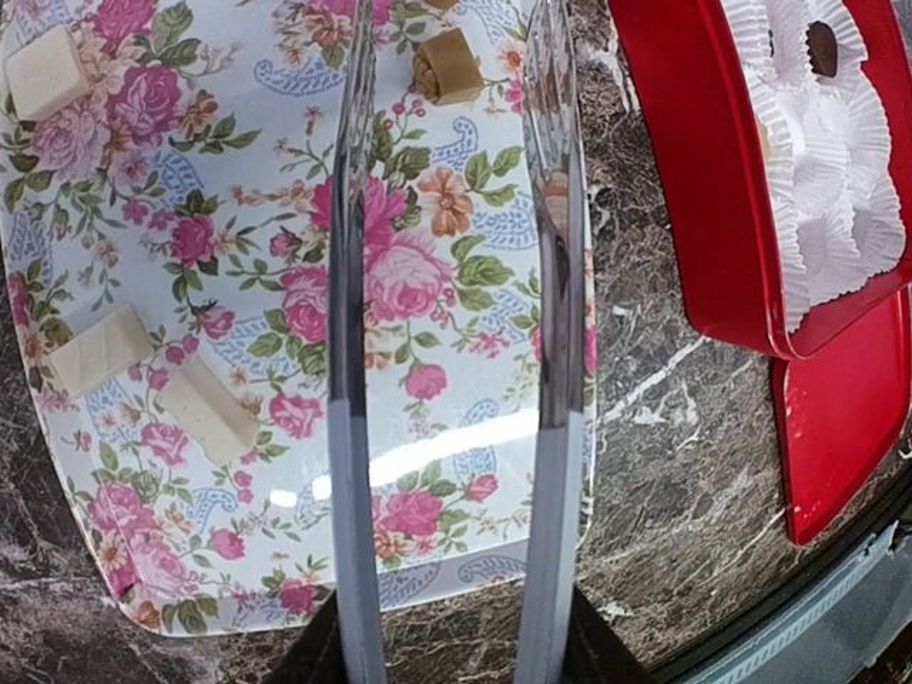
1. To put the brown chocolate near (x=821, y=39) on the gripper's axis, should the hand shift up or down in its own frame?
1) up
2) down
1
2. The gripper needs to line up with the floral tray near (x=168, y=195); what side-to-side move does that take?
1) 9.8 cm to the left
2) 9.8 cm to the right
1
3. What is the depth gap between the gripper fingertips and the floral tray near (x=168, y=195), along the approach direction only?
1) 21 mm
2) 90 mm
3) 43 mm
2
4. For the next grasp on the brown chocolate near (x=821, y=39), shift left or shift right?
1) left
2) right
2
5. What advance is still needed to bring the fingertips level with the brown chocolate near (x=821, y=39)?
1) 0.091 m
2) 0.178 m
2
